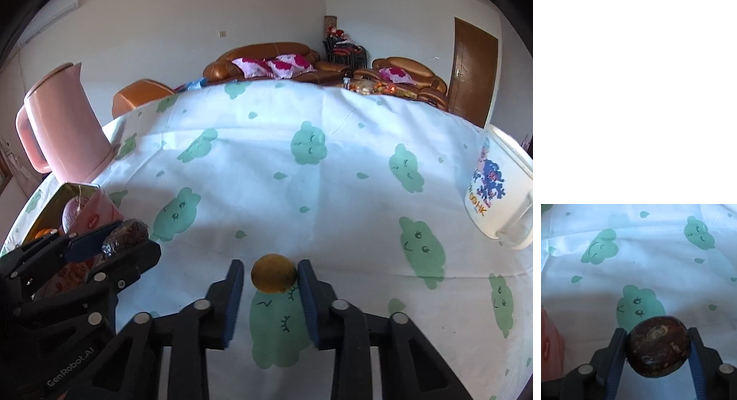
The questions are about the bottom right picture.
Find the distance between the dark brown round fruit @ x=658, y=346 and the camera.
9.7 centimetres or so.

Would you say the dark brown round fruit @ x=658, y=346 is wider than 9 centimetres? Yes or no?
no

